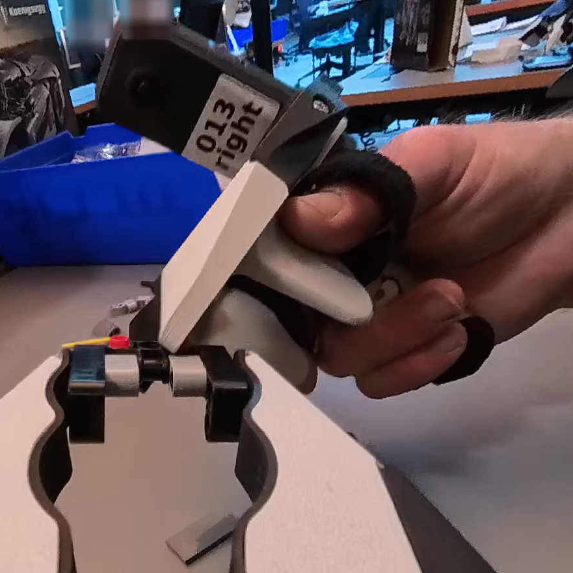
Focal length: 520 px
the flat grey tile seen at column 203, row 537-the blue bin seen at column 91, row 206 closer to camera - the flat grey tile
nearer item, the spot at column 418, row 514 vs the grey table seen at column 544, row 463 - the spot at column 418, row 514
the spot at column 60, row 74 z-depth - 69 centimeters
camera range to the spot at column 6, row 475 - 8 centimeters
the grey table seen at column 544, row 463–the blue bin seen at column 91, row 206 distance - 42 centimeters
